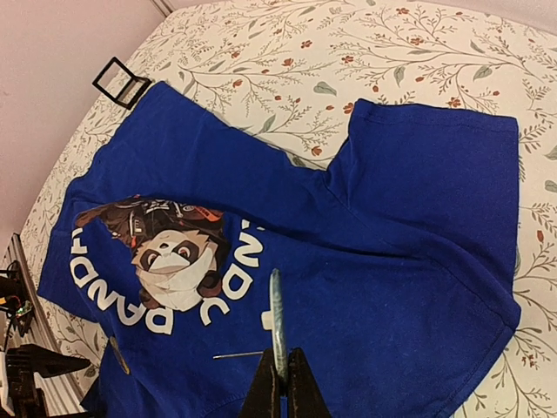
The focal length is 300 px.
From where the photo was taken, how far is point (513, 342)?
155 mm

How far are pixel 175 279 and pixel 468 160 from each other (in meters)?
0.286

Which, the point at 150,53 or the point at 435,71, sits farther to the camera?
the point at 150,53

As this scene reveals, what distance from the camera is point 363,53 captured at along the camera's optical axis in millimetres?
315

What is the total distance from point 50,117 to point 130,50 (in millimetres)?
274

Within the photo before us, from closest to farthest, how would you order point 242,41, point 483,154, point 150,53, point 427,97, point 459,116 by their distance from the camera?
point 483,154 < point 459,116 < point 427,97 < point 242,41 < point 150,53

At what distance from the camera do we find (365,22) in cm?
33.8

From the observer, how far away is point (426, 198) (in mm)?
223

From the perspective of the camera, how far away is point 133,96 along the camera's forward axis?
0.489 meters

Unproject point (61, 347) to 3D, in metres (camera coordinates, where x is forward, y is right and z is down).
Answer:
(0.330, -0.332, 0.213)

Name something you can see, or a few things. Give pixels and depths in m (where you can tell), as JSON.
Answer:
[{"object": "thin pin", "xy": [237, 355], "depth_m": 0.231}, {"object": "thin pale disc", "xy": [277, 313]}]

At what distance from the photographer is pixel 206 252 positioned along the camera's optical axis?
0.264m

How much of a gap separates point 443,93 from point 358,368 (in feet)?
0.873

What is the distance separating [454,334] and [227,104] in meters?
0.356

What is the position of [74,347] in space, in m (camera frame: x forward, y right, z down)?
(0.319, -0.292, 0.199)

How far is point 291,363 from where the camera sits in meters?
0.080

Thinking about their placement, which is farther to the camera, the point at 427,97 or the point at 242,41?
the point at 242,41

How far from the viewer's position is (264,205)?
11.08 inches
